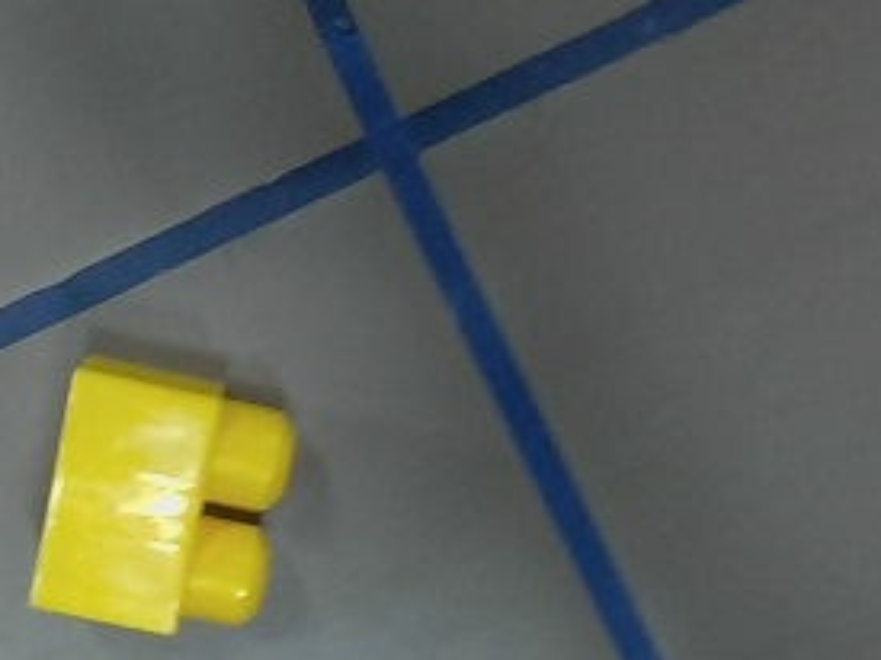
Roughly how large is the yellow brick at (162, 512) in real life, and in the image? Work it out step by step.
Real span ≈ 7.2 cm
Edges: (137, 629), (193, 372)
Span in the image = √((193 - 137)² + (629 - 372)²) = 263 px
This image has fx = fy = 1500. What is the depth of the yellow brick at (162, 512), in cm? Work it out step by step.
Depth = focal length · real span / span in the image = 1500 · 7.2 / 263 = 41.1 cm
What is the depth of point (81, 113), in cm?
40.5
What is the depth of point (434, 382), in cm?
41.7
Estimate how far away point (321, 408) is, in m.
0.418
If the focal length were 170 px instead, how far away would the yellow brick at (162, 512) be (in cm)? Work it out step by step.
Depth = focal length · real span / span in the image = 170 · 7.2 / 263 = 4.7 cm
